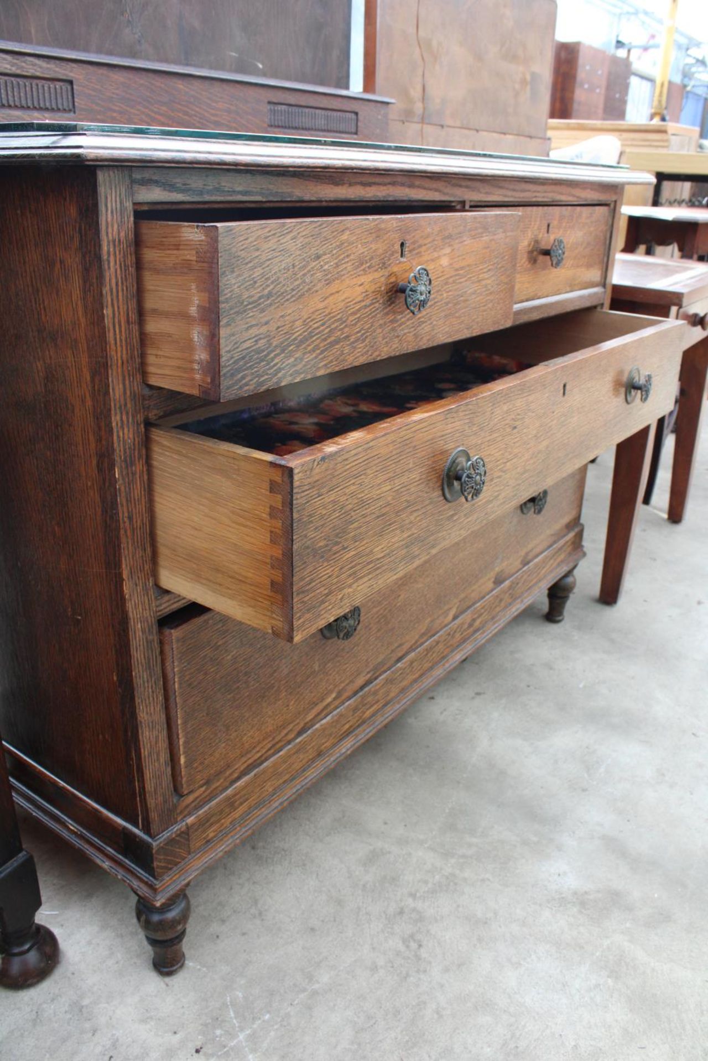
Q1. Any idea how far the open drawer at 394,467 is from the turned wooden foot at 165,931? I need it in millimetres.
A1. I get 812 mm.

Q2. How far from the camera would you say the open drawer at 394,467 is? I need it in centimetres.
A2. That's 173.2 cm.

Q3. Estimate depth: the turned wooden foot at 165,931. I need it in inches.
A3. The turned wooden foot at 165,931 sits about 77.1 in away.

